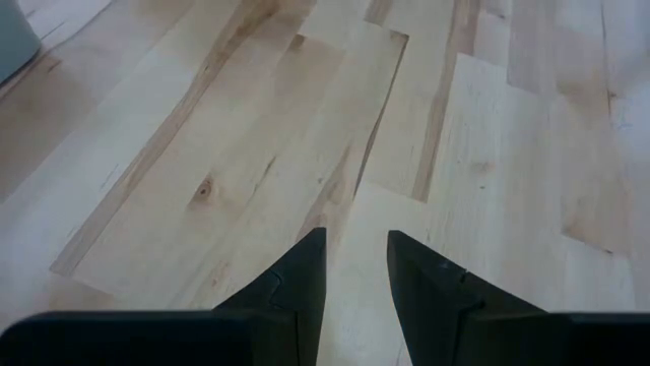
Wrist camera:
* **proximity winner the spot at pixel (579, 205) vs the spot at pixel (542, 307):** the spot at pixel (542, 307)
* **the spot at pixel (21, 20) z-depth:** 20.7 centimetres
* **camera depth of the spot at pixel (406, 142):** 22.4 centimetres
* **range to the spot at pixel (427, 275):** 7.3 centimetres
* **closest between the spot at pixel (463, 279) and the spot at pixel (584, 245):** the spot at pixel (463, 279)
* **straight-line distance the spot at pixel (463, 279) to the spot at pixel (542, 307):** 15.0 centimetres
